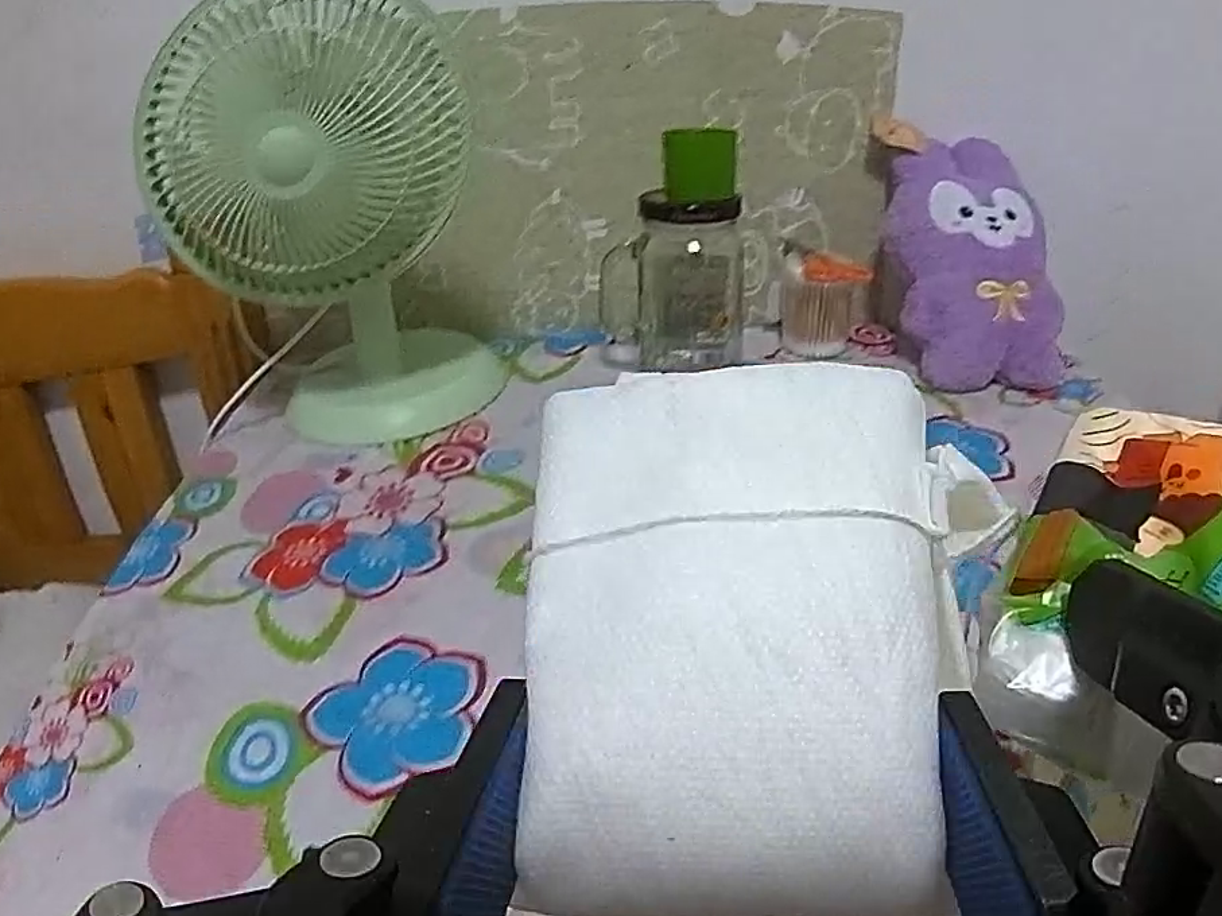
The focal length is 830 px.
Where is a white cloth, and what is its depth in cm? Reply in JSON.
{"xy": [738, 593], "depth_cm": 11.4}
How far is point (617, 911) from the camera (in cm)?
9.7
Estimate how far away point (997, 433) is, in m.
0.562
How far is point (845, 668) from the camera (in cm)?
10.8
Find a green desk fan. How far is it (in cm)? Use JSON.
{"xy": [305, 125], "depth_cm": 38.6}
